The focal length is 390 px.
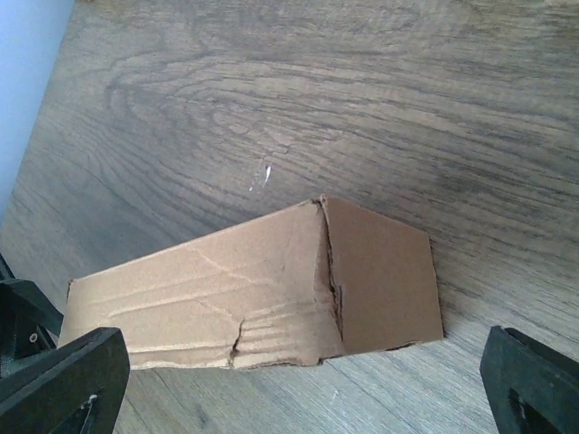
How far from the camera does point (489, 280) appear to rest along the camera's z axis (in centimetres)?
17.2

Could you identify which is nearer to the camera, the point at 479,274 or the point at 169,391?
the point at 479,274

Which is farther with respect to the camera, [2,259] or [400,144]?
[2,259]

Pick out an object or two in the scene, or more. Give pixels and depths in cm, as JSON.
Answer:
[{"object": "box", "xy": [261, 290], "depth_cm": 13.0}]

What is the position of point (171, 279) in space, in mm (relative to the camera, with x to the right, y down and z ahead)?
(-50, 27, 166)

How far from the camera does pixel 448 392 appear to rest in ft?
0.58

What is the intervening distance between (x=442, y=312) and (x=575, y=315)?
52mm

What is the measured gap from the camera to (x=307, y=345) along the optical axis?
11.0cm

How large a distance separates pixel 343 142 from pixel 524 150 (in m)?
0.10

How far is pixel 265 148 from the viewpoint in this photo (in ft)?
0.90

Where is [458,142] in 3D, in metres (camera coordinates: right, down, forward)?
(0.084, -0.037, 0.190)

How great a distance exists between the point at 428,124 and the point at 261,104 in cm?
13.0

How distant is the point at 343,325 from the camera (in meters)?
0.12

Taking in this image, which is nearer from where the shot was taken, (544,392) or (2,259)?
(544,392)

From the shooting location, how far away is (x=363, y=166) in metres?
0.22

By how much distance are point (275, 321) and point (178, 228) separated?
0.22 m

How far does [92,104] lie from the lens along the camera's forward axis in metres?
0.47

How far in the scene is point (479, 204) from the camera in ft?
0.59
